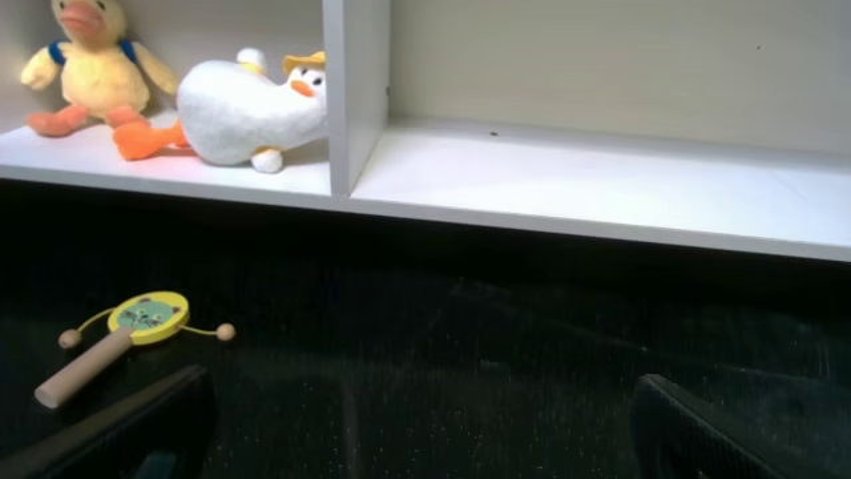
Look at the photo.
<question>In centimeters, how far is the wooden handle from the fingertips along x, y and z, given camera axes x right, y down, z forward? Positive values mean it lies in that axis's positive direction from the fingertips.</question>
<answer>(-20.9, 5.0, 15.6)</answer>
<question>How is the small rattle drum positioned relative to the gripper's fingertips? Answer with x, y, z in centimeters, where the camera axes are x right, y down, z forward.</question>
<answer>(-19.3, 2.2, 20.5)</answer>
